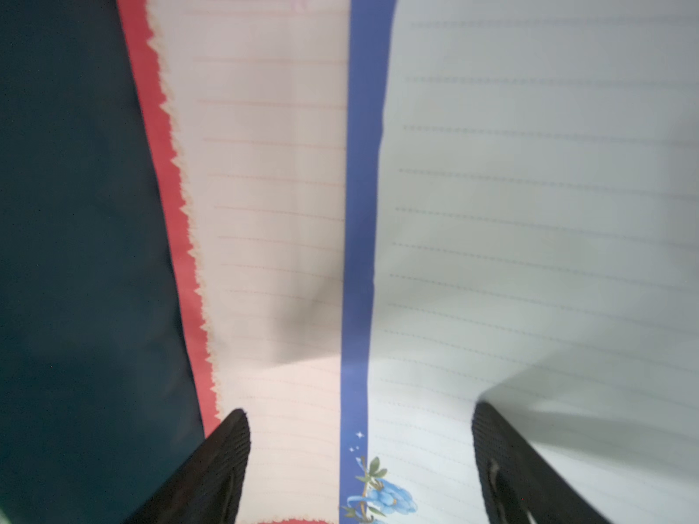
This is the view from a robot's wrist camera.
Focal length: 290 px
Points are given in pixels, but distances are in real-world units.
Question: how far the spot at [427, 383] from the spot at [84, 345]
Answer: 9.7 cm

Question: From where the camera stands, is the spot at [307, 251] or the spot at [258, 453] closer?
Answer: the spot at [307, 251]

Question: What is the true 3D distance from the spot at [258, 453] to the spot at [307, 251]?
Answer: 10.1 cm

Question: Between the spot at [517, 23] and the spot at [84, 345], which is at greater depth?
Answer: the spot at [84, 345]

Question: Say how much deeper the spot at [427, 383] sits than the spot at [655, 289].
Answer: 3.2 cm

